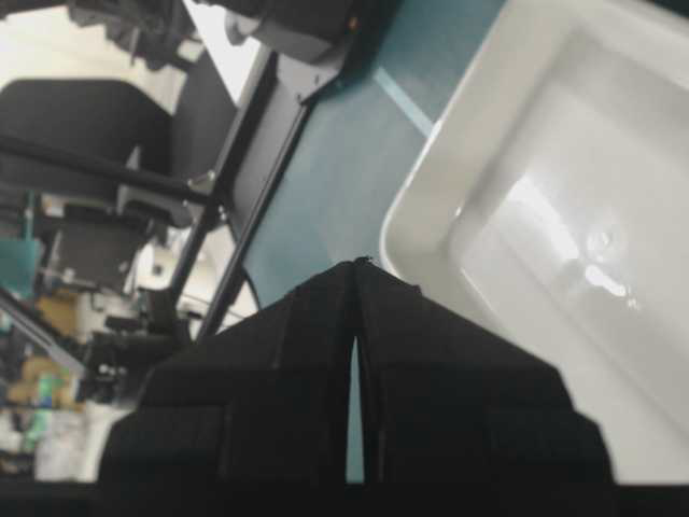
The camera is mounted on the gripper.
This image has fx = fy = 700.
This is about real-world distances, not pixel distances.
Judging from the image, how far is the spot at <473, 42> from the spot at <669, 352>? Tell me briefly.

Roughly 28.7 cm in a straight line.

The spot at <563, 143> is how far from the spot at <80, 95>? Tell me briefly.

Somewhere around 199.6 cm.

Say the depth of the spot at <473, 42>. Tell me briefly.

The depth is 52.2 cm.

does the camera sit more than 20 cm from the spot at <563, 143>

Yep.

